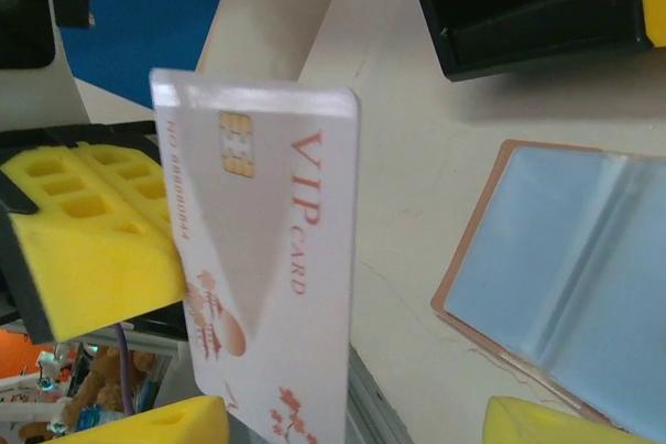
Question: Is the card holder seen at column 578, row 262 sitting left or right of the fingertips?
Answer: right

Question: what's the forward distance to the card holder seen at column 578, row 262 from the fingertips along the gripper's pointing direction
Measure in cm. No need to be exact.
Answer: roughly 10 cm

